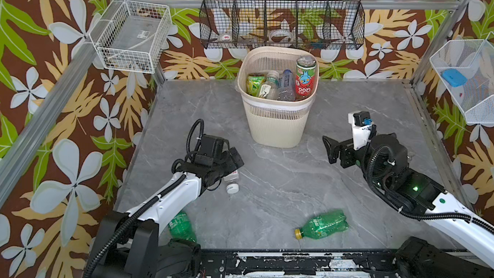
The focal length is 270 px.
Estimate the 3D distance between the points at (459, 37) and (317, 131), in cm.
62.2
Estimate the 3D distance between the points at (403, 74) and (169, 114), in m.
1.065
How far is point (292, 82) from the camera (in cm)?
88.7
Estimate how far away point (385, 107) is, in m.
1.137
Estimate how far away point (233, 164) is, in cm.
80.9
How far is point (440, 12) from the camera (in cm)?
98.9
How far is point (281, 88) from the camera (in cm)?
86.9
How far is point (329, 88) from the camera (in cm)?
120.8
